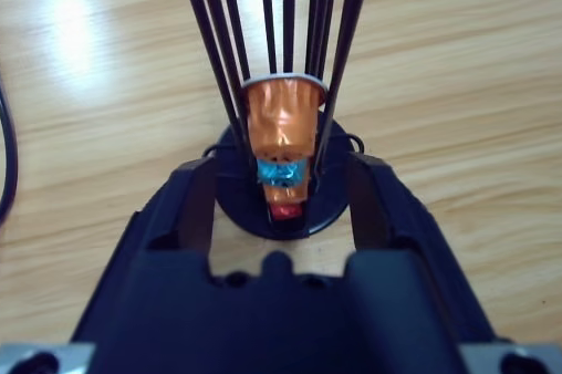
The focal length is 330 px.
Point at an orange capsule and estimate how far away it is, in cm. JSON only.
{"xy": [282, 122], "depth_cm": 11.6}
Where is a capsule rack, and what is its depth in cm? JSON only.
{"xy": [233, 184], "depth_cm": 24.0}
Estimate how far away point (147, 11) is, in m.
0.310
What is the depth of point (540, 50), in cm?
28.5
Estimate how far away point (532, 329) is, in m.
0.209
